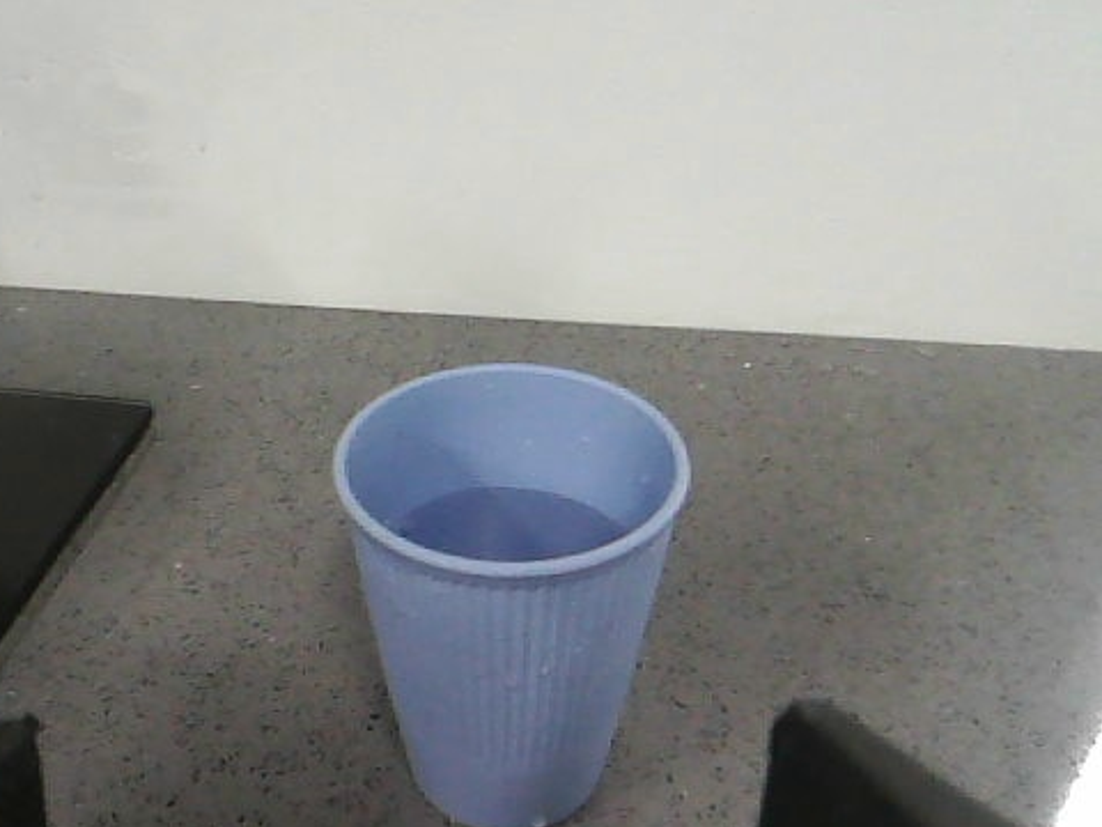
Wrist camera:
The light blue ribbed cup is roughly 0.072 metres across.
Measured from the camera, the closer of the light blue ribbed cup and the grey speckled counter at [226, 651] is the light blue ribbed cup.
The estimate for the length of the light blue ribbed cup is 0.120 metres.
